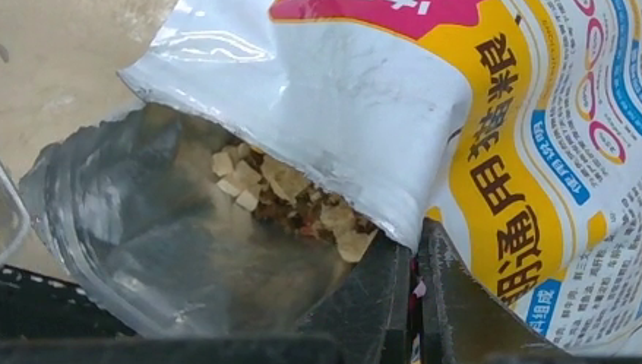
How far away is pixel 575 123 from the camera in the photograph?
0.575 ft

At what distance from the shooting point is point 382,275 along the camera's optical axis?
0.106 m

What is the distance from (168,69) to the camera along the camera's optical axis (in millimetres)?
197

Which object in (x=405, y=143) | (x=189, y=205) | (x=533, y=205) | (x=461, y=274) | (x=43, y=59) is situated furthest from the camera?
(x=43, y=59)

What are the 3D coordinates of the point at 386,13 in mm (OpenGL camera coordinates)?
(16, 41, -154)

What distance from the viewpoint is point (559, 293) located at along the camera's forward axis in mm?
171

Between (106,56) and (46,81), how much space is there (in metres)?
0.045

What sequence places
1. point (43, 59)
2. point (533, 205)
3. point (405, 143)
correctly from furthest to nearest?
1. point (43, 59)
2. point (533, 205)
3. point (405, 143)

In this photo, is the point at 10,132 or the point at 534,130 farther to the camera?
the point at 10,132

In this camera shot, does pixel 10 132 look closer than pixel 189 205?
No

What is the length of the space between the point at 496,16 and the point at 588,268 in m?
0.078

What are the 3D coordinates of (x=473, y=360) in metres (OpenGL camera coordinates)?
(0.018, -0.020, -0.072)

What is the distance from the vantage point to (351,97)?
151mm

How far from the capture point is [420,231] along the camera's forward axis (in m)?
0.128

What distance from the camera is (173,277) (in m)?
0.291

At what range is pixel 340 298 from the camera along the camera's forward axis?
97 millimetres

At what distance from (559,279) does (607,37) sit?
0.250ft

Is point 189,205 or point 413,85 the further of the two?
point 189,205

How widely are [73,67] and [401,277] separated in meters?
0.405

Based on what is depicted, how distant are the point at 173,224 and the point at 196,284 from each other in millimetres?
29

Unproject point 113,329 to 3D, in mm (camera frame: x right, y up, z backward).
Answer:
(-140, -101, -466)

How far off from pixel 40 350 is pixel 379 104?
0.374 feet

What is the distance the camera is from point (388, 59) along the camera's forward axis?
0.148m
